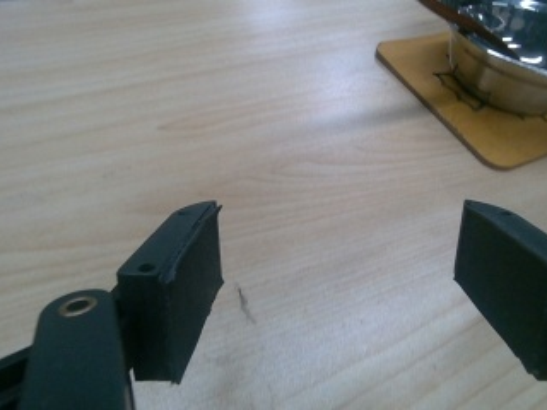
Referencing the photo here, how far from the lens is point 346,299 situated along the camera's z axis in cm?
16.0

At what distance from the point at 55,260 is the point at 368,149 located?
0.552ft

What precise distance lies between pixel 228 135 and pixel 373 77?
118 millimetres

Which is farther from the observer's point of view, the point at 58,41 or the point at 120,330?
the point at 58,41

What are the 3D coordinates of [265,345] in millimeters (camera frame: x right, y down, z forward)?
(-3, 56, 148)

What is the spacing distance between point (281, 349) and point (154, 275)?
0.309 feet

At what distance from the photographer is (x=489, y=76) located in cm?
21.2

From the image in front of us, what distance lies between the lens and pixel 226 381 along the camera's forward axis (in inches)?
5.50

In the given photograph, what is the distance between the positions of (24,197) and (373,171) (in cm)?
17.8

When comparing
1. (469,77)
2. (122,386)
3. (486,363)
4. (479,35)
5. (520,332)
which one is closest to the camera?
(122,386)

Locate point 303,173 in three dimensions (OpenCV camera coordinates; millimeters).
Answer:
(17, -17, 203)

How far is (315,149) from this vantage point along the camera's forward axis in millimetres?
215

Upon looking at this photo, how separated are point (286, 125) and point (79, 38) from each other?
0.169 metres

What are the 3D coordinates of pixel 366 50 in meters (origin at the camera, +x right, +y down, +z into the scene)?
(0.073, -0.120, 0.282)

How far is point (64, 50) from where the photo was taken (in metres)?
0.263

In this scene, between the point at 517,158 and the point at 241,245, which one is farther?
the point at 517,158

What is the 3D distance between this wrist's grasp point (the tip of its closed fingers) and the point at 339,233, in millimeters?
70

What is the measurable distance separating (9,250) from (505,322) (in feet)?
0.625

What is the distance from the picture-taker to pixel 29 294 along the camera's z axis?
15.9 centimetres

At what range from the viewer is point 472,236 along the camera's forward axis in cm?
9.0

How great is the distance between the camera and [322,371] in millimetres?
142

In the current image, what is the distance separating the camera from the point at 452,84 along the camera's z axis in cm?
25.3

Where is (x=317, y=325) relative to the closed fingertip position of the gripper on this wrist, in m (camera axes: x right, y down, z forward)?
(0.000, 0.043, 0.040)

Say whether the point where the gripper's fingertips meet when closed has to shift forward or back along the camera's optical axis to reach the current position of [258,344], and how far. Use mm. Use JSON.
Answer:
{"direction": "forward", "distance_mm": 36}

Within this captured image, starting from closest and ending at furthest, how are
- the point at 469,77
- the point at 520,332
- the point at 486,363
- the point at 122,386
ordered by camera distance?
the point at 122,386
the point at 520,332
the point at 486,363
the point at 469,77

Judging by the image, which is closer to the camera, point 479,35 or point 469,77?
point 479,35

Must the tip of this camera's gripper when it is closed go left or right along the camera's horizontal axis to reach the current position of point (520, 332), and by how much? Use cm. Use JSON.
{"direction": "right", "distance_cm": 3.2}
